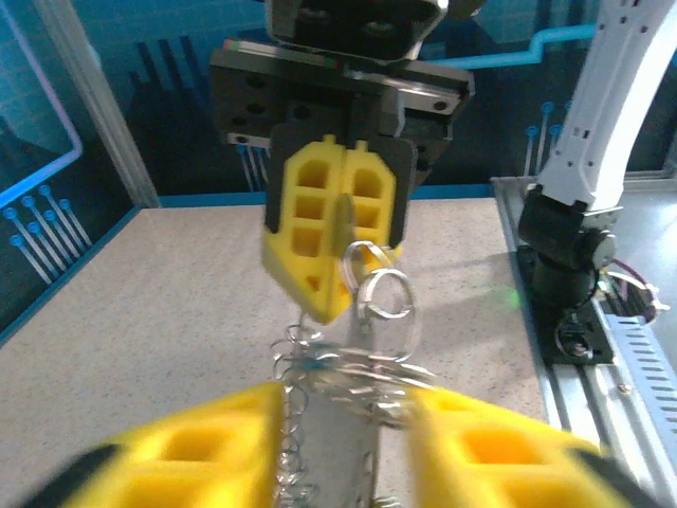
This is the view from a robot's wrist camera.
| front-most of the point at (543, 105), the point at (437, 359) | point at (437, 359) |
| front-most of the point at (479, 239), the point at (143, 399) | point at (143, 399) |
| front-most of the point at (117, 71), the point at (606, 334) | point at (606, 334) |
| the point at (543, 105) to the point at (437, 359) straight line (cm) | 46.6 |
| the point at (167, 200) depth from viewpoint (cm) | 89.8 |
